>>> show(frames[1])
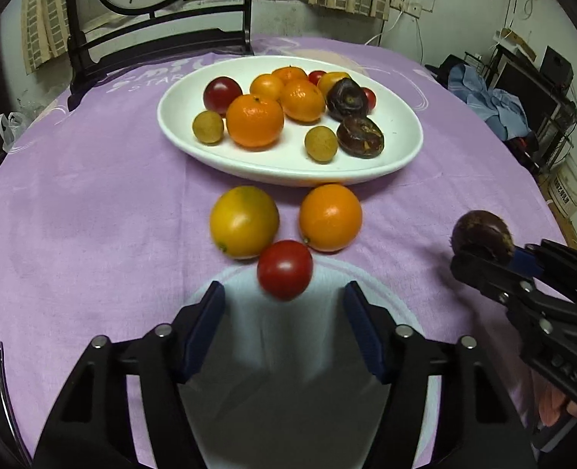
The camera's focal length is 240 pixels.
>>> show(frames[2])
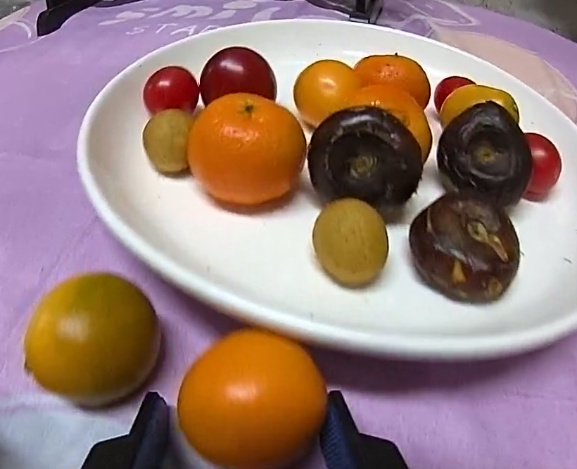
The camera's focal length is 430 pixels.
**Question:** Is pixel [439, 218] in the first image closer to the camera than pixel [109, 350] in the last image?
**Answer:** Nope

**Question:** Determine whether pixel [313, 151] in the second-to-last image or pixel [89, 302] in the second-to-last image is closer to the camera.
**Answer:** Pixel [89, 302] in the second-to-last image

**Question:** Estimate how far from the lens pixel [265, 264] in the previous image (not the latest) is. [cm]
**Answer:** About 11.4cm

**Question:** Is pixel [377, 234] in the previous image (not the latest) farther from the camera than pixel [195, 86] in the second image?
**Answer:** Nope

